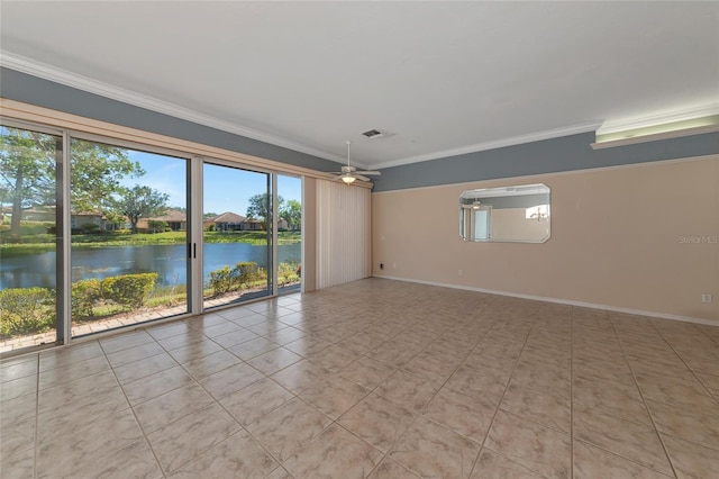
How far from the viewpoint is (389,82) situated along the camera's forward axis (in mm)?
3068

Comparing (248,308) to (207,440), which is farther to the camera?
(248,308)

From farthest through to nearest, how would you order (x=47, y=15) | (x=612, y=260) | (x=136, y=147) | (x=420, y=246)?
(x=420, y=246) > (x=612, y=260) > (x=136, y=147) > (x=47, y=15)

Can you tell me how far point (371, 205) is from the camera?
7.22 metres

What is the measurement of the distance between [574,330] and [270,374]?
381cm

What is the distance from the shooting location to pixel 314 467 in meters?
1.49

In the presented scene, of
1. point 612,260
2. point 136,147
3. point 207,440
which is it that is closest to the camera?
point 207,440

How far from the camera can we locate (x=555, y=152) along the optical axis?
465cm

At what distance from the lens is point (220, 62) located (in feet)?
8.91

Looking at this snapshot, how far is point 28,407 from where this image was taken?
197 centimetres

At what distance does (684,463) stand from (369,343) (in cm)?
237

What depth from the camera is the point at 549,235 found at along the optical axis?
4715 millimetres

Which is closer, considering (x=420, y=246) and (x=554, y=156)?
(x=554, y=156)

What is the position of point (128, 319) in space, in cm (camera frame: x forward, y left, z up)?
(353, 312, -109)

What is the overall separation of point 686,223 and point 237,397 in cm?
608

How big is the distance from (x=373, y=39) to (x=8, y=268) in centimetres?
429

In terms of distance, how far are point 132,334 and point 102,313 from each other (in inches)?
18.2

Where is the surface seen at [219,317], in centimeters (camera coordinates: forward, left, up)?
(396, 212, -118)

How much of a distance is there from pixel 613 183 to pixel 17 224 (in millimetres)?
7792

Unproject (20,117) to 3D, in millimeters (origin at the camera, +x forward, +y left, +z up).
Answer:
(2598, 3368, 1212)

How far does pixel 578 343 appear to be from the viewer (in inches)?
120

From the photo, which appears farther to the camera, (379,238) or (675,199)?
(379,238)

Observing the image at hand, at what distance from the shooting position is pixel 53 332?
2.98m
